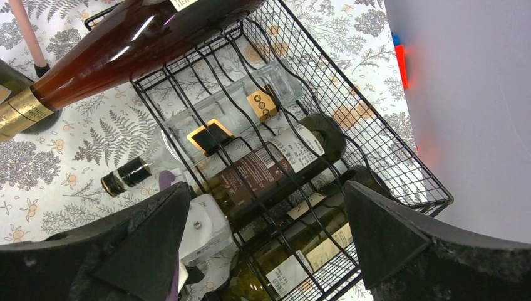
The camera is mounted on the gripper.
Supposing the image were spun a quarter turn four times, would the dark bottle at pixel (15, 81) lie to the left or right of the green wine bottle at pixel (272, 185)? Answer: left
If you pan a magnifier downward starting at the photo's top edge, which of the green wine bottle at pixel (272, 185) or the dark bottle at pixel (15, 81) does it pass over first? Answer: the dark bottle
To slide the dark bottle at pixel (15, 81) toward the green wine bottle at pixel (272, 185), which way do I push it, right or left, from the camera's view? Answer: right
